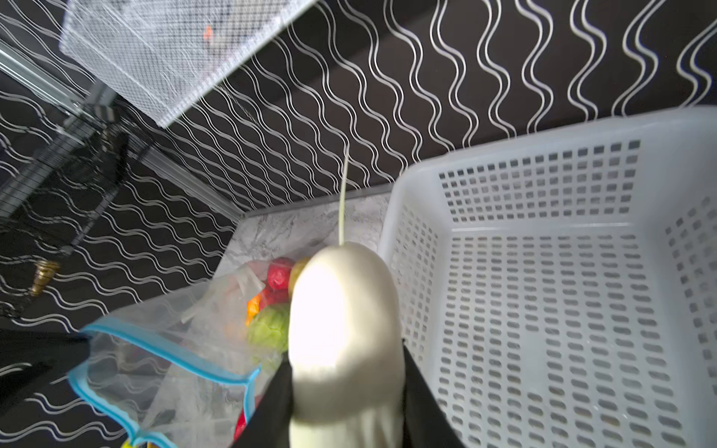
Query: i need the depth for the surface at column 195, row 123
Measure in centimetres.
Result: 53.9
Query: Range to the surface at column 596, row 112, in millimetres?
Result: 306
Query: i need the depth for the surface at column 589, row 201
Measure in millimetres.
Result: 252
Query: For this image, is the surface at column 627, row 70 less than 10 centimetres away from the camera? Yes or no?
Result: no
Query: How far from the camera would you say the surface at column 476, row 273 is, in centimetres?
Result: 30.6
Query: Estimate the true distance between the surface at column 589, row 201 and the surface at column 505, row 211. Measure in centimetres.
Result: 7.3
